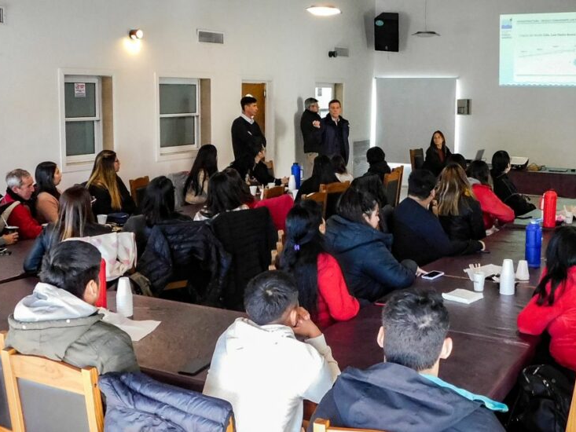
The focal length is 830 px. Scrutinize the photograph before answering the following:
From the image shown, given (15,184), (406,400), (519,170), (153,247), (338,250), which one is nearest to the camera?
(406,400)

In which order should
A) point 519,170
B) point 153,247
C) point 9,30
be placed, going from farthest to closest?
point 519,170 > point 9,30 > point 153,247

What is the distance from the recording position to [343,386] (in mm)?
2137

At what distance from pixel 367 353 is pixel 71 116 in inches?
231

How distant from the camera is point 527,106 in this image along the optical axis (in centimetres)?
1241

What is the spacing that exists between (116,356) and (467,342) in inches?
52.7

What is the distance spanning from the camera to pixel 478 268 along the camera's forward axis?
4258mm

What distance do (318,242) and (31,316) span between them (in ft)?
4.58

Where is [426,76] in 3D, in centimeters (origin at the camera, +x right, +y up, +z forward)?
(215, 217, 1304)

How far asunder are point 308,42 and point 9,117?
205 inches

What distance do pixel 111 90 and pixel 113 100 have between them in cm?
10

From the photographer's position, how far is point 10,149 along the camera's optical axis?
7330mm

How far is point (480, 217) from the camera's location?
5.48 m

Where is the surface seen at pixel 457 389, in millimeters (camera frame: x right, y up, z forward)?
(417, -426, 2068)

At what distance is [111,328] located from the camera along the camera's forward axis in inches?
103

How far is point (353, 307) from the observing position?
11.5ft

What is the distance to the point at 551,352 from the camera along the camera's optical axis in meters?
3.37

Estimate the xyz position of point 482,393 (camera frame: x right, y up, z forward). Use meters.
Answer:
(0.62, -0.56, 2.68)

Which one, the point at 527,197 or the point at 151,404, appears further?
the point at 527,197

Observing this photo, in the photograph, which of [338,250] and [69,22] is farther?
[69,22]

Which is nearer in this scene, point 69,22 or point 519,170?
point 69,22

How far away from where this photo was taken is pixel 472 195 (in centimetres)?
561

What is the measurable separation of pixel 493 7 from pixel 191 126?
5.26 meters
